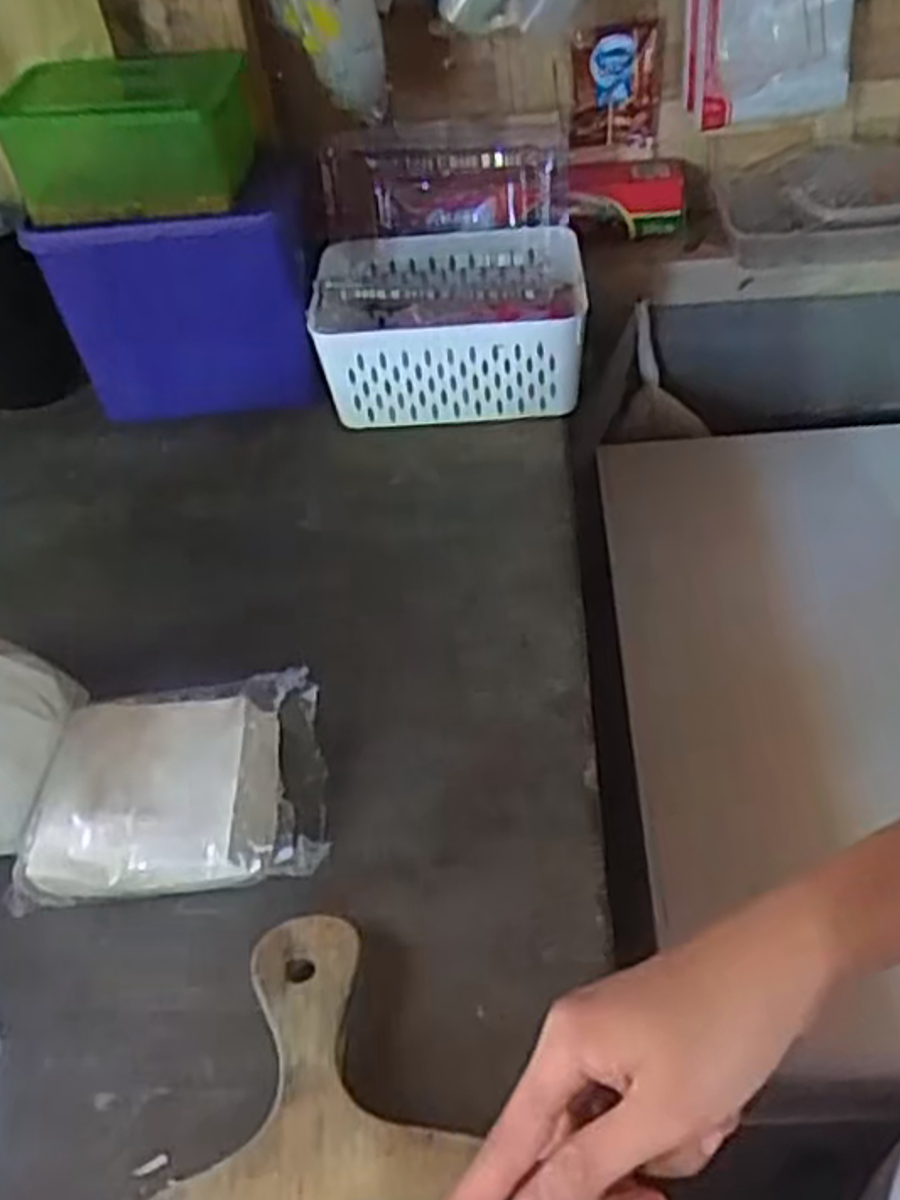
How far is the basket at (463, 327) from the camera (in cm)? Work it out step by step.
Edges: (307, 327), (586, 327)
Actual size ≈ 22.0 cm
Size in pixels = 586 - 307 = 279 px
Focal length ≈ 1060 px
Depth = focal length · actual size / size in pixels = 1060 · 22.0 / 279 = 83.6 cm
